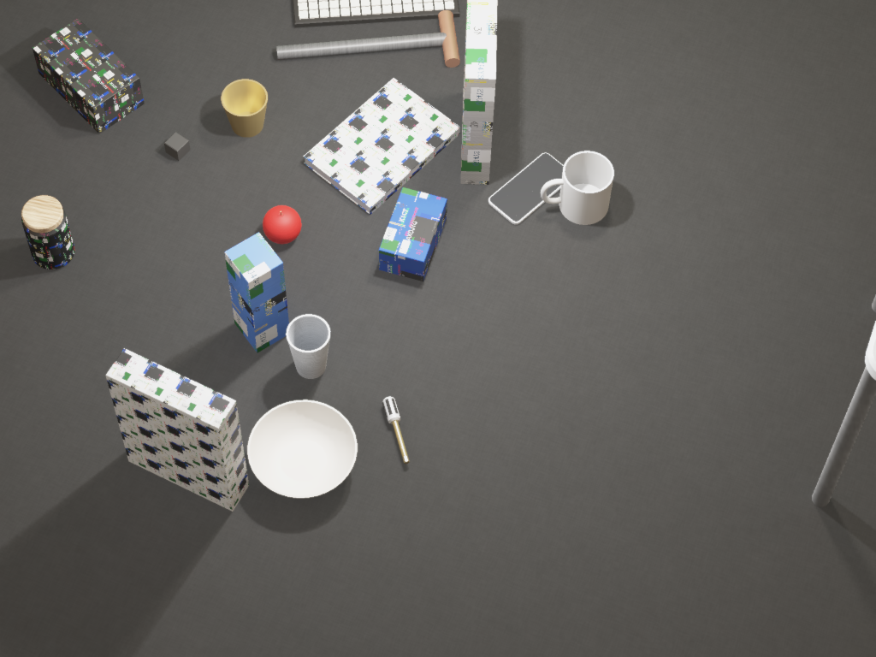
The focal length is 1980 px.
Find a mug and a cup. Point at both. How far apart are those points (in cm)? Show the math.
Mug: pixel (583, 187), depth ≈ 342.1 cm
Cup: pixel (309, 345), depth ≈ 322.9 cm
Difference across the image ≈ 53.6 cm
Depth difference = 342.1 - 322.9 = 19.2 cm
Straight-line distance = √(difference across the image² + depth difference²) = √(53.6² + 19.2²) = 56.9 cm
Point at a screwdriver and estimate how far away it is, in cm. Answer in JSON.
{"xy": [393, 420], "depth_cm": 317.3}
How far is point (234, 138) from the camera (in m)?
3.468
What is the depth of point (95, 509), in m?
3.105
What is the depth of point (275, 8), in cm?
361.6
